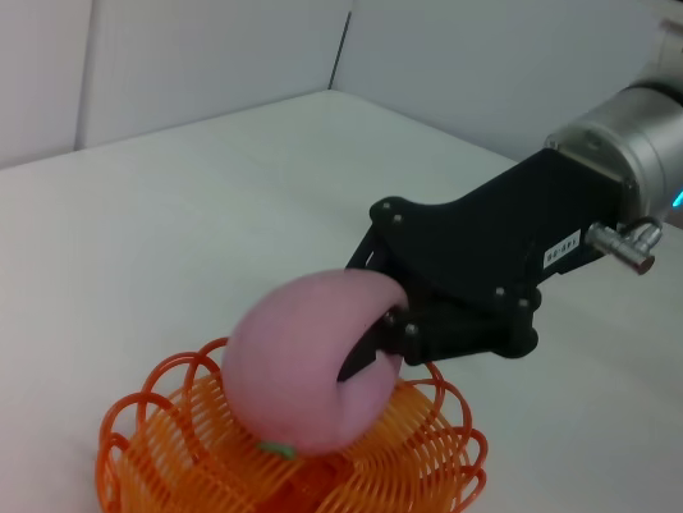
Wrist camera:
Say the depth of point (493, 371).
43.8 cm

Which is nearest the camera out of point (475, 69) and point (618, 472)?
point (618, 472)

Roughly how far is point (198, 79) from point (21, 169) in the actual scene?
18.3 cm

